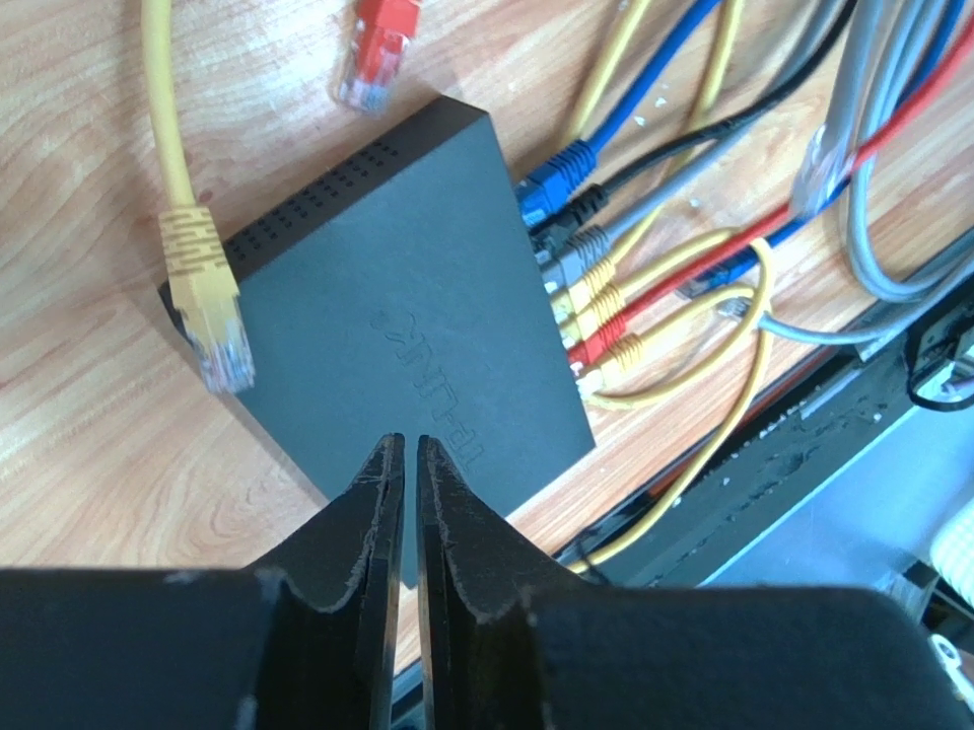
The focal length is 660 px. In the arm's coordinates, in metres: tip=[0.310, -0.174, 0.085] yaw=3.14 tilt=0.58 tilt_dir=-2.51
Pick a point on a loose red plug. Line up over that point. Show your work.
Loose red plug: at (379, 61)
Spot straight below the gripper: (325, 353)
Gap right in the picture ~ 0.027 m
Gap up in the picture ~ 0.074 m
Picture right, in the arm's axes = (cos(yaw), sin(yaw)) = (cos(3.14), sin(3.14)) = (-1.000, 0.002)
Picture up, in the arm's axes = (-sin(yaw), cos(yaw)) = (-0.002, -1.000)
Move = gap right * picture right + gap up * picture up = 0.027 * (-1.000, 0.002) + 0.074 * (-0.002, -1.000) = (-0.027, -0.074) m
Goal = tip + move = (0.310, -0.174) + (-0.027, -0.074) = (0.283, -0.248) m
Distance to move = sqrt((-0.027)**2 + (-0.074)**2) = 0.079 m
Lined up before the move (within 0.02 m)? 0.079 >= 0.02, so no
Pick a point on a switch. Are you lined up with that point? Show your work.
Switch: at (395, 319)
Spot straight below the gripper: (325, 353)
Gap right in the picture ~ 0.022 m
Gap up in the picture ~ 0.005 m
Picture right, in the arm's axes = (cos(yaw), sin(yaw)) = (cos(3.14), sin(3.14)) = (-1.000, 0.002)
Picture up, in the arm's axes = (-sin(yaw), cos(yaw)) = (-0.002, -1.000)
Move = gap right * picture right + gap up * picture up = 0.022 * (-1.000, 0.002) + 0.005 * (-0.002, -1.000) = (-0.022, -0.005) m
Goal = tip + move = (0.310, -0.174) + (-0.022, -0.005) = (0.288, -0.179) m
Distance to move = sqrt((-0.022)**2 + (-0.005)**2) = 0.023 m
Lined up (within 0.02 m)? 0.023 >= 0.02, so no
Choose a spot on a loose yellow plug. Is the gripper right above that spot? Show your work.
Loose yellow plug: at (212, 312)
Spot straight below the gripper: (325, 353)
Gap right in the picture ~ -0.032 m
Gap up in the picture ~ 0.026 m
Picture right, in the arm's axes = (cos(yaw), sin(yaw)) = (cos(3.14), sin(3.14)) = (-1.000, 0.002)
Picture up, in the arm's axes = (-sin(yaw), cos(yaw)) = (-0.002, -1.000)
Move = gap right * picture right + gap up * picture up = -0.032 * (-1.000, 0.002) + 0.026 * (-0.002, -1.000) = (0.032, -0.026) m
Goal = tip + move = (0.310, -0.174) + (0.032, -0.026) = (0.342, -0.200) m
Distance to move = sqrt(0.032**2 + (-0.026)**2) = 0.041 m
Lined up (within 0.02 m)? 0.041 >= 0.02, so no
